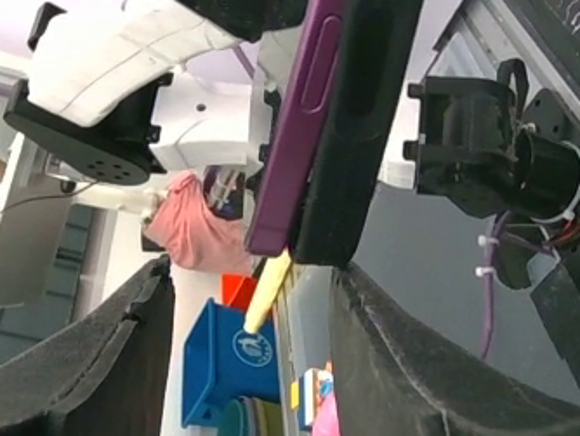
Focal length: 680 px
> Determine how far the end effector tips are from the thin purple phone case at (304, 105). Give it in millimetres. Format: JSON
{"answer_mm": 50}
